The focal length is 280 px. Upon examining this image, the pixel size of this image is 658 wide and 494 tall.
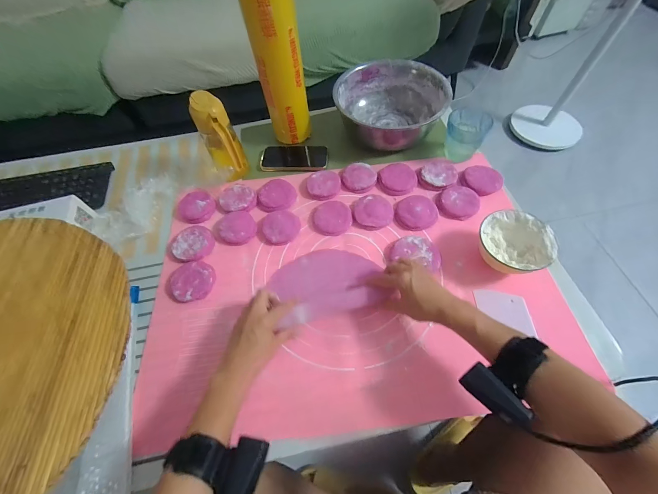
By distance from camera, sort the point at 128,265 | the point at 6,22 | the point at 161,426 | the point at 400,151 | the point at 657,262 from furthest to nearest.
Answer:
the point at 6,22
the point at 657,262
the point at 400,151
the point at 128,265
the point at 161,426

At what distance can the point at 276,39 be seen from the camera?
50.4 cm

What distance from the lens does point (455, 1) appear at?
107.6cm

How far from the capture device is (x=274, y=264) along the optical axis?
538mm

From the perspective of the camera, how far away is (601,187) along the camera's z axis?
1.10m

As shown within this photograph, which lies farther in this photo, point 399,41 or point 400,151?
point 399,41

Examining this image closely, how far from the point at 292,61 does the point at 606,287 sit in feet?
4.19

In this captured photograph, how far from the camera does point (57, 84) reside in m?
1.10

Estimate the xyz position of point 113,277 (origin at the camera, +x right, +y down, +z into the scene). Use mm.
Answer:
(-306, 43, 396)

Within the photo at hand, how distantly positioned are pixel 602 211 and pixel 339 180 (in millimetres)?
1185

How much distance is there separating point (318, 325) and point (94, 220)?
19.50 inches

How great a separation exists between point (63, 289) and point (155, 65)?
1.01 meters

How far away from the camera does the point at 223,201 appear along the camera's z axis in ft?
1.98

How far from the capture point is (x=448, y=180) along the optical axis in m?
0.59

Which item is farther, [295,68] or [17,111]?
[17,111]

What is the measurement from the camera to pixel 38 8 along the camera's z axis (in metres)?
1.19

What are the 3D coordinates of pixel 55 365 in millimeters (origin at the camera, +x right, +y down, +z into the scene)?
(-332, 143, 339)

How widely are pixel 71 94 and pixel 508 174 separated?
1.98m

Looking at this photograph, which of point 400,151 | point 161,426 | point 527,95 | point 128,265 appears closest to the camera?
point 161,426

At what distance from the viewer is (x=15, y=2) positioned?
1.16 m

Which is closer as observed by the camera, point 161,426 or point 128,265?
point 161,426

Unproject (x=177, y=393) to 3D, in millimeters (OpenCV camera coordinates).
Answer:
(-234, 225, 431)

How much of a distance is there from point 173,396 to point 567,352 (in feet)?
2.07
